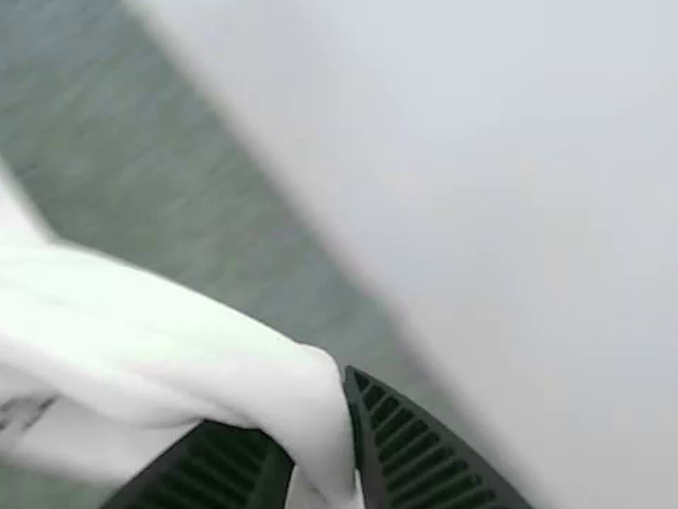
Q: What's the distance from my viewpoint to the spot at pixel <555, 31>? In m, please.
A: Roughly 0.383 m from the viewpoint.
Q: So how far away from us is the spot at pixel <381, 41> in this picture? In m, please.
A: 0.447 m or so.
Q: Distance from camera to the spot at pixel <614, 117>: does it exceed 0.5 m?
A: no
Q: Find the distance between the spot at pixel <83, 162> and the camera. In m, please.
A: I'd estimate 0.427 m.
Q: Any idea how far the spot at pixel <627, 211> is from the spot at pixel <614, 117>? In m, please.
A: Just about 0.065 m.
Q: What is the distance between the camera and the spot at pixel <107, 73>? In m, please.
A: Close to 0.462 m.
